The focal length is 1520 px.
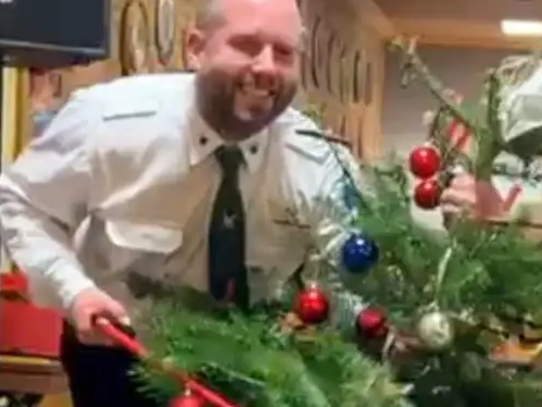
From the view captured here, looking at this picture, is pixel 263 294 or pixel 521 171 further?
pixel 263 294

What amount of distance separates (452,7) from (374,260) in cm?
27

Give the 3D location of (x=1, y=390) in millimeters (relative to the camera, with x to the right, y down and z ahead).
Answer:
(-499, 348, 2872)

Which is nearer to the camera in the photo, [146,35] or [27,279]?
[27,279]

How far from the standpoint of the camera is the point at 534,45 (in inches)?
58.4

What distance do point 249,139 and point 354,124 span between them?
268 millimetres

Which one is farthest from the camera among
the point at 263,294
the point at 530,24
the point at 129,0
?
the point at 129,0

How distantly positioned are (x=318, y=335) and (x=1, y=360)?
1.45 metres

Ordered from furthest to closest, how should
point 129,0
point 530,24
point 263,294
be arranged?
point 129,0 → point 263,294 → point 530,24

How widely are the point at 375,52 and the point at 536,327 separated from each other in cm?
36

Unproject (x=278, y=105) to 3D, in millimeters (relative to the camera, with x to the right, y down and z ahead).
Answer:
(10, -123, 1912)

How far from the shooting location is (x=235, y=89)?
1.89m

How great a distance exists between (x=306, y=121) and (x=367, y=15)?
0.19 metres

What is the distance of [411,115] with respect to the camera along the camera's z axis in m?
1.79

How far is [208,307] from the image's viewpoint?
1730mm

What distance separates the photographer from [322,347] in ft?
4.92

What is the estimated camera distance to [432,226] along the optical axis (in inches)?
61.8

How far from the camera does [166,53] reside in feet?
13.8

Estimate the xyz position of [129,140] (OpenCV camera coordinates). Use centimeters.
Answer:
(-18, -8, 198)

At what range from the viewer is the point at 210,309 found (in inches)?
67.8

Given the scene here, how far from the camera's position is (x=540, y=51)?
144cm

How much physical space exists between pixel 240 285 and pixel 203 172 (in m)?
0.16
